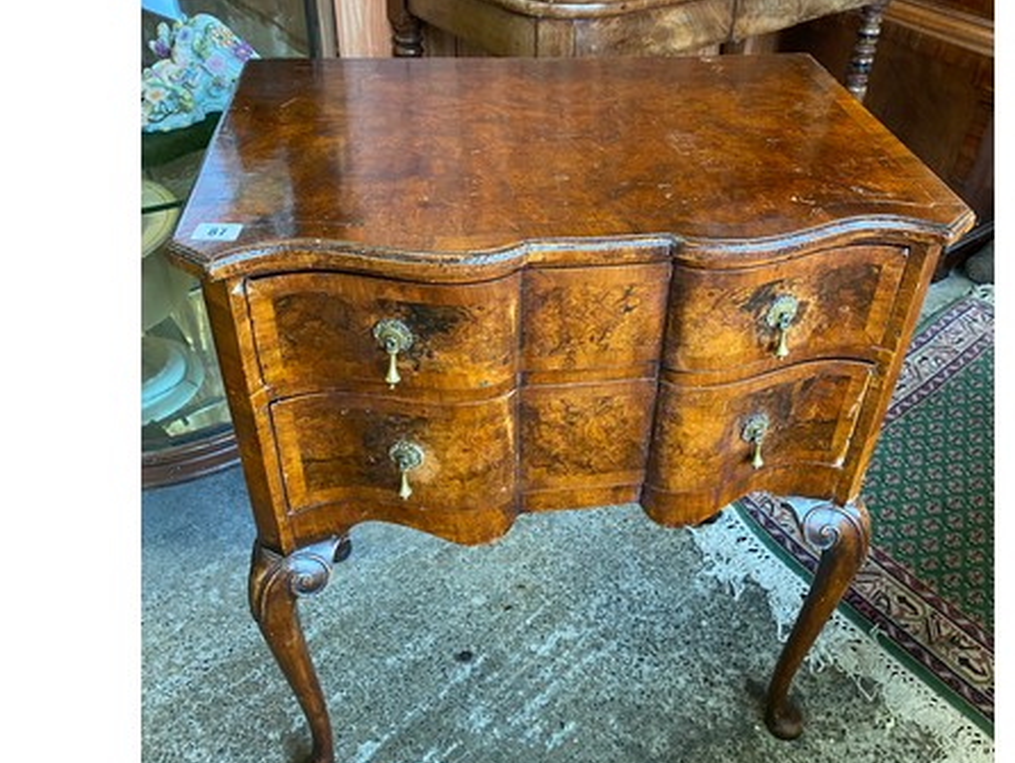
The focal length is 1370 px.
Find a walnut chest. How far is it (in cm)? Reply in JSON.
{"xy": [554, 304], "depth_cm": 114.4}
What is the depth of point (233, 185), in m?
1.148
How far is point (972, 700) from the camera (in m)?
1.583
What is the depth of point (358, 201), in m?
1.138
